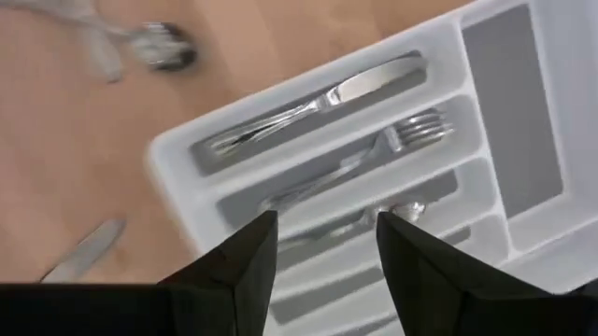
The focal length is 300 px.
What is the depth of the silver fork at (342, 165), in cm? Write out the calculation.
Physical size: about 18.7 cm
Endpoints: (261, 204), (444, 118)
Apparent size = sqrt((444 - 261)^2 + (204 - 118)^2) = 202 px
Distance from the camera = focal length * physical size / apparent size = 300 * 18.7 / 202 = 27.8 cm
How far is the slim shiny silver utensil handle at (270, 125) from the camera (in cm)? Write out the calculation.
Physical size: about 10.1 cm
Endpoints: (211, 149), (320, 106)
Apparent size = sqrt((320 - 211)^2 + (149 - 106)^2) = 117 px
Distance from the camera = focal length * physical size / apparent size = 300 * 10.1 / 117 = 25.9 cm
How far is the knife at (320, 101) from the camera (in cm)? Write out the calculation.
Physical size: about 20.2 cm
Endpoints: (210, 150), (422, 57)
Apparent size = sqrt((422 - 210)^2 + (150 - 57)^2) = 232 px
Distance from the camera = focal length * physical size / apparent size = 300 * 20.2 / 232 = 26.1 cm
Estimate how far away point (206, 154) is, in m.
0.260
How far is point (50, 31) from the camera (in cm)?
23.2
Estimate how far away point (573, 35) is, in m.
0.268
